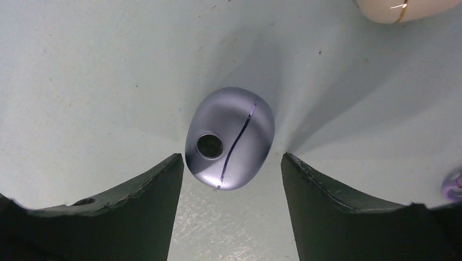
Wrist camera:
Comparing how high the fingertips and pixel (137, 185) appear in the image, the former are higher.
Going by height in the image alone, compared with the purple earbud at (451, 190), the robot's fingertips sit higher.
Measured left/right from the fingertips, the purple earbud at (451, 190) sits 13.2 cm to the right.
